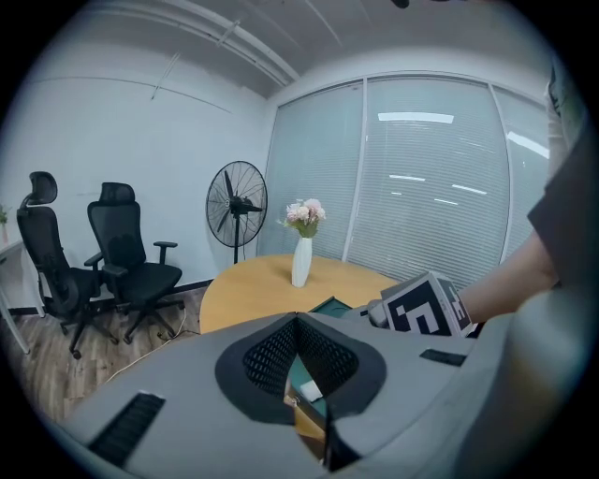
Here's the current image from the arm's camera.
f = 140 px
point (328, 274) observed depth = 30.6 in
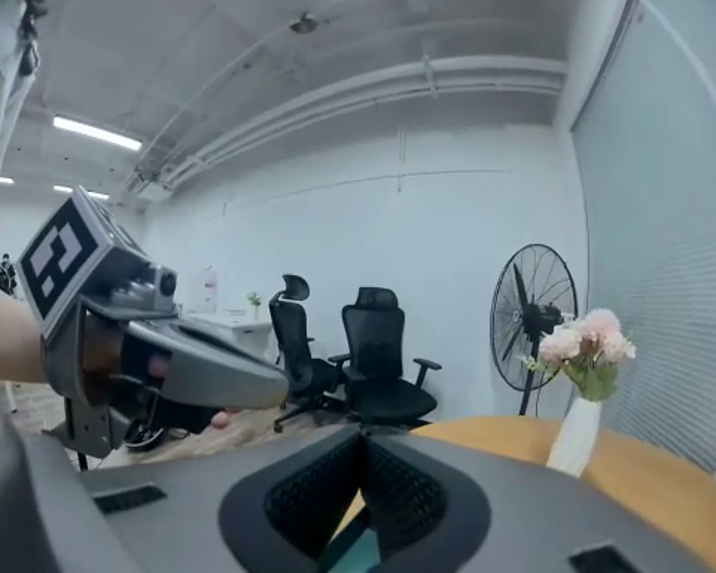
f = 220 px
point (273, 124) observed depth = 80.9 in
